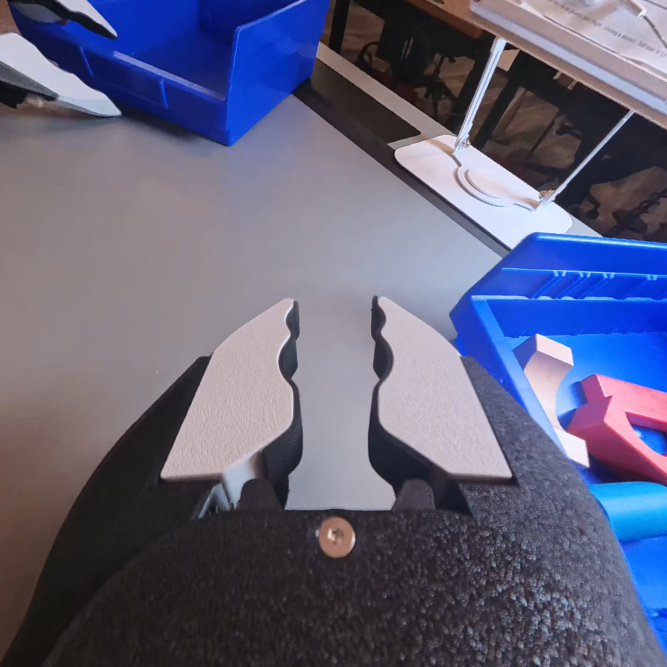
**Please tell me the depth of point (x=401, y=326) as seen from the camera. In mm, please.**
approximately 107 mm

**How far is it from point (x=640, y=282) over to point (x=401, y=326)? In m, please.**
approximately 0.254 m

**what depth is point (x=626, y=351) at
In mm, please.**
approximately 295 mm

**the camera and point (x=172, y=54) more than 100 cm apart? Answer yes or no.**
no

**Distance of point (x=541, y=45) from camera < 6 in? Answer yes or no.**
no

